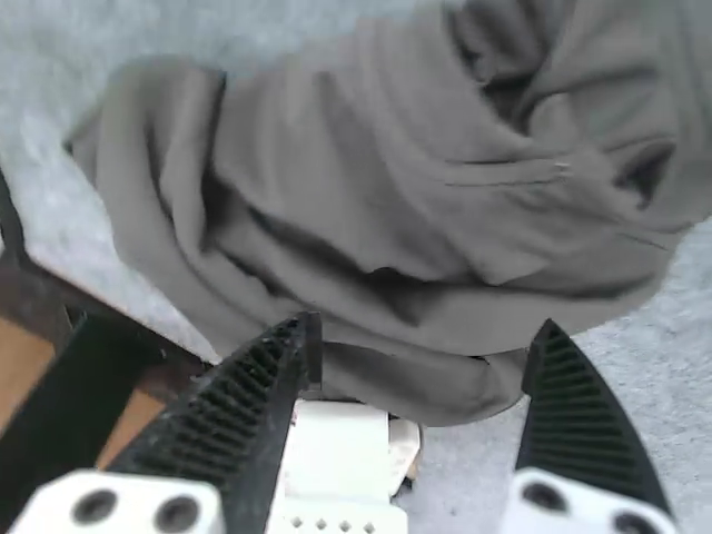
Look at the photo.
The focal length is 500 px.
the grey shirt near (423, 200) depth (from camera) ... 16 centimetres.
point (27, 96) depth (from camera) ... 17 centimetres.
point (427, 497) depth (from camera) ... 31 centimetres.
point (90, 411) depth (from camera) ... 22 centimetres.
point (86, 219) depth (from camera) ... 20 centimetres.
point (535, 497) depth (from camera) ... 8 centimetres.
